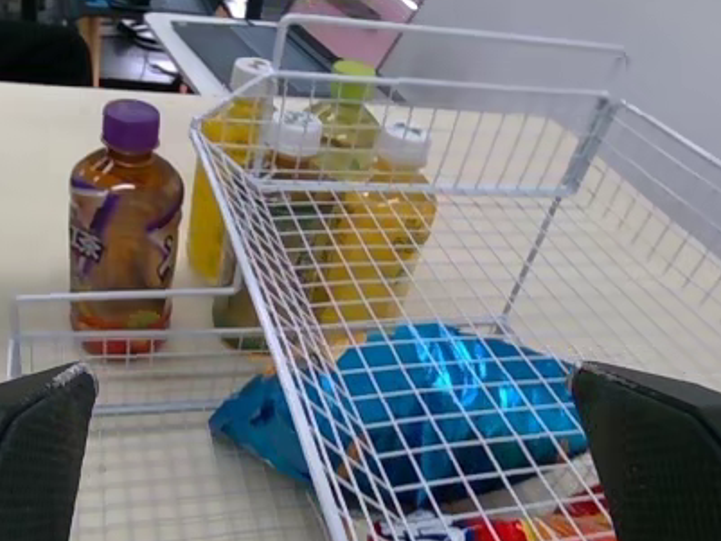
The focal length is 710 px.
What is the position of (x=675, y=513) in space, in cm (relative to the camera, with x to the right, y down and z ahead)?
(3.4, 2.7, 7.9)

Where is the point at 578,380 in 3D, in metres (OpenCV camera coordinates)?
(0.033, 0.017, 0.109)

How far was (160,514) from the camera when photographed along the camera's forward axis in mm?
331

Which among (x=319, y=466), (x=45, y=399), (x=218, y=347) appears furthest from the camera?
(x=218, y=347)

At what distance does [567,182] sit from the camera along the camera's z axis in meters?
0.41

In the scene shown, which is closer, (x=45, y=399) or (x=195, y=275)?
(x=45, y=399)

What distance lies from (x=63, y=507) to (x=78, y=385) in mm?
17

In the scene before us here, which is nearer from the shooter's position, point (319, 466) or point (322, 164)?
point (319, 466)

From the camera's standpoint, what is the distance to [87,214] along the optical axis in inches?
14.15

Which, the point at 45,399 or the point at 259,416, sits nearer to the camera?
the point at 45,399

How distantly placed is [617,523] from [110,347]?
357mm

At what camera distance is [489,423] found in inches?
12.16

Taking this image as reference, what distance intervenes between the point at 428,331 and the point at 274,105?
128 millimetres

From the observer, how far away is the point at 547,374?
1.054ft

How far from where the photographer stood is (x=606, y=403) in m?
0.10

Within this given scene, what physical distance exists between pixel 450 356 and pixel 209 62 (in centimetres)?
96.5

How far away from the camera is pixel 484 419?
30.8 cm

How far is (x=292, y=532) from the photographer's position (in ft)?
1.11

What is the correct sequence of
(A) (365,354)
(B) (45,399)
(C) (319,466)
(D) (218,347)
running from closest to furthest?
1. (B) (45,399)
2. (C) (319,466)
3. (A) (365,354)
4. (D) (218,347)

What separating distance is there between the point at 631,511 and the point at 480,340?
0.24m

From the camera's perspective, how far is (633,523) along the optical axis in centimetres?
8.9

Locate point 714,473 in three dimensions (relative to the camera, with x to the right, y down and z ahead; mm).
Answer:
(35, 20, 73)

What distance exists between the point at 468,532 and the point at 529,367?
81 mm
